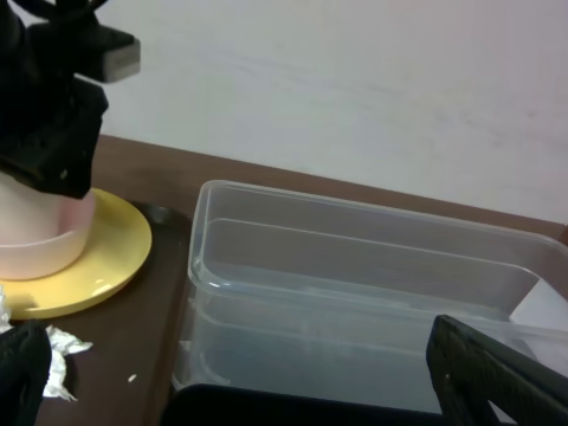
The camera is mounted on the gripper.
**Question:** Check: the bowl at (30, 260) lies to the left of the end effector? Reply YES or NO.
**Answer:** YES.

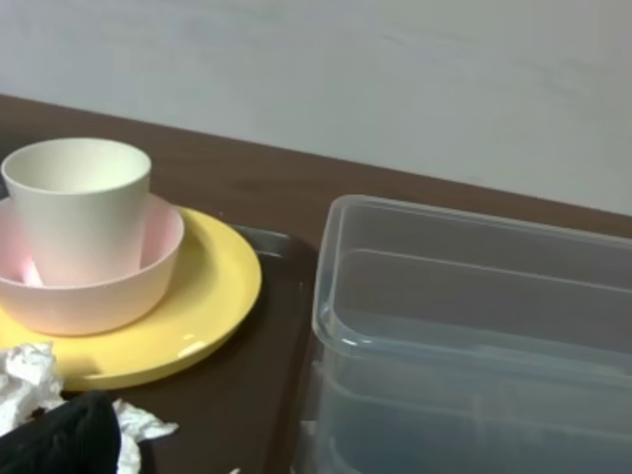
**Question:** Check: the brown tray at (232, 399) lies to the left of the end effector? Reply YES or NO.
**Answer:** YES.

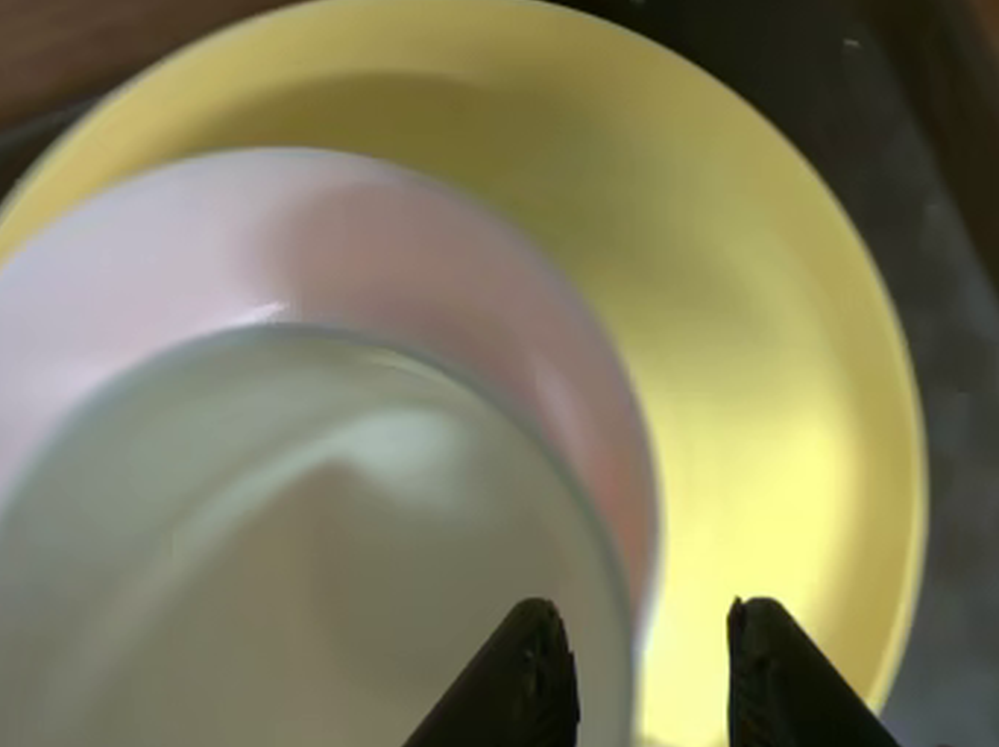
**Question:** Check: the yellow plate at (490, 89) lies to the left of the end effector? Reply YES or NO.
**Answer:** YES.

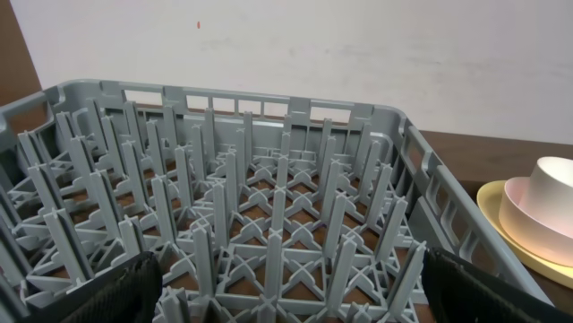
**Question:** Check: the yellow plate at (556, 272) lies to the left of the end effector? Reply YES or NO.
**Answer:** NO.

